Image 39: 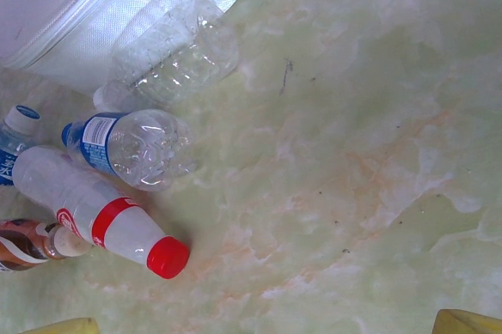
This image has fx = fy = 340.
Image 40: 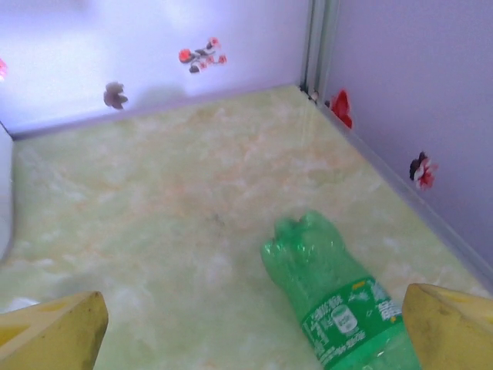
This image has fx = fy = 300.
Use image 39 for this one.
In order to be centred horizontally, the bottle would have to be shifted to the right.
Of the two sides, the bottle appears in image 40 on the right.
